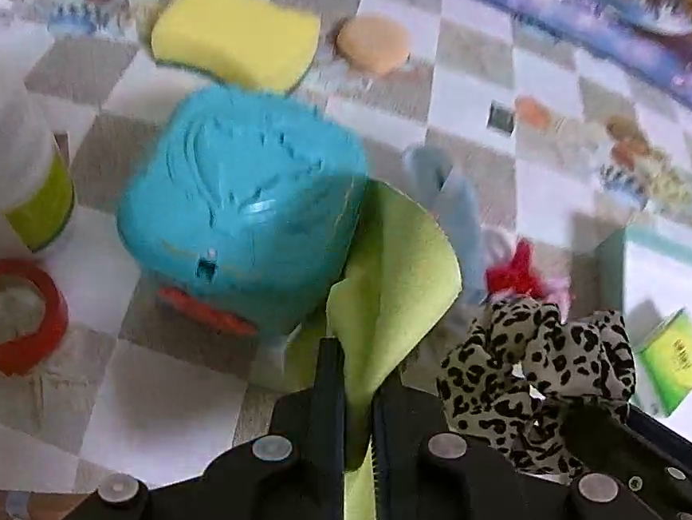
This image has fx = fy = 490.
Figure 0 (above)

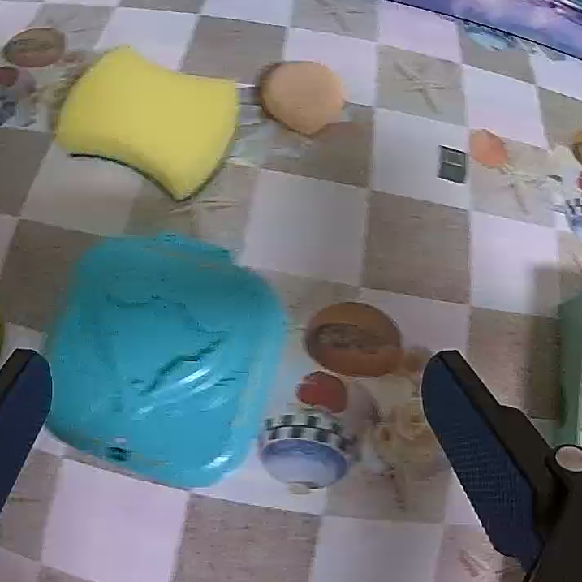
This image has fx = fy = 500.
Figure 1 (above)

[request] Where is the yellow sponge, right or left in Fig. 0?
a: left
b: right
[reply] a
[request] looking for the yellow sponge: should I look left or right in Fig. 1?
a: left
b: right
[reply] a
